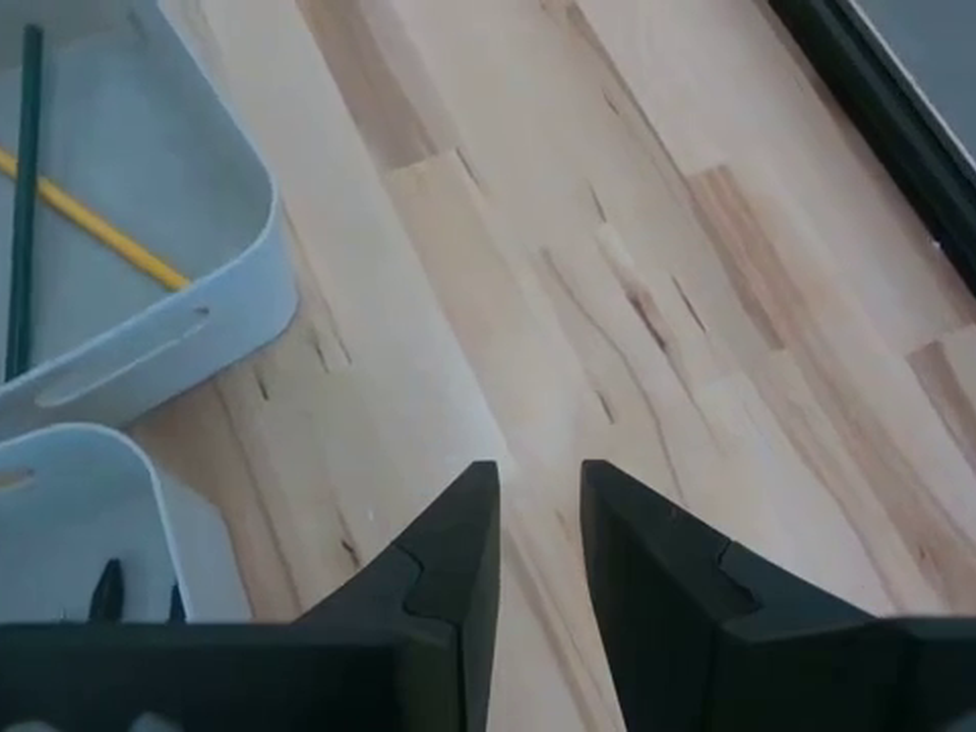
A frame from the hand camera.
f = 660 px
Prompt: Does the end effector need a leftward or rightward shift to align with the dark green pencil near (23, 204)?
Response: left

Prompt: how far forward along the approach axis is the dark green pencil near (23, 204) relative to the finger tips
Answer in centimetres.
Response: 19.2 cm

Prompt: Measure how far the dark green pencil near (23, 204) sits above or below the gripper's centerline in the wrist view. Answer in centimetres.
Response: 2.4 cm up

